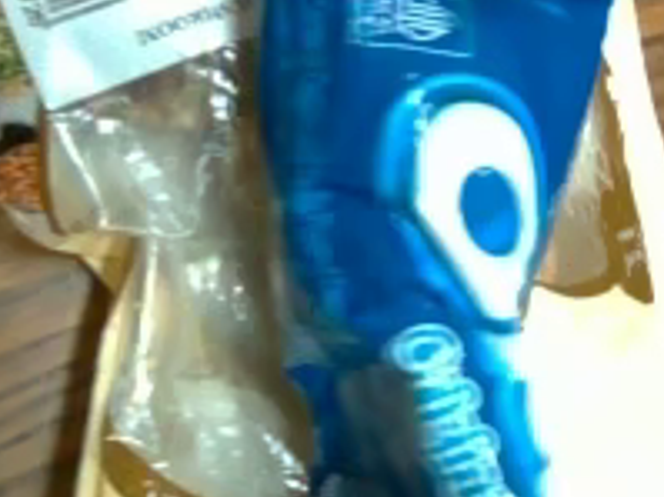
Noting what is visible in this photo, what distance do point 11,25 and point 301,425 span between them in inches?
2.97

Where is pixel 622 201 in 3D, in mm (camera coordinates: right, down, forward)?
(63, -10, 230)

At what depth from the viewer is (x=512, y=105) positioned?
0.505 feet

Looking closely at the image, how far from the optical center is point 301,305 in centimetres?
16.1

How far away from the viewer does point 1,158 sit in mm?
173

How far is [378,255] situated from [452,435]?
2.7 centimetres

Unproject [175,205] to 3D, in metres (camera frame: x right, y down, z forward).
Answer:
(-0.024, -0.006, 0.176)

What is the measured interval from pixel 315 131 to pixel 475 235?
1.03 inches

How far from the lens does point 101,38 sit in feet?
0.558

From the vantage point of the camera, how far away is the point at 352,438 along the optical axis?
16.7 centimetres

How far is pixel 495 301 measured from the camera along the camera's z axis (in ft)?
0.493

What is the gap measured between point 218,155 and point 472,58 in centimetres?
4.5

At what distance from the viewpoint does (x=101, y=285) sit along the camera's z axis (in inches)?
7.88

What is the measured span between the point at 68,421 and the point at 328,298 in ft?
0.222

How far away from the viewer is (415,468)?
0.496 ft

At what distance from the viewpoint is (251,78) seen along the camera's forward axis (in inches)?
6.86

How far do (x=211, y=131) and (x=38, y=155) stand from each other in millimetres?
26

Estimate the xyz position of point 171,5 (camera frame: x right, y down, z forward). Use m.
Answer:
(-0.023, -0.037, 0.172)
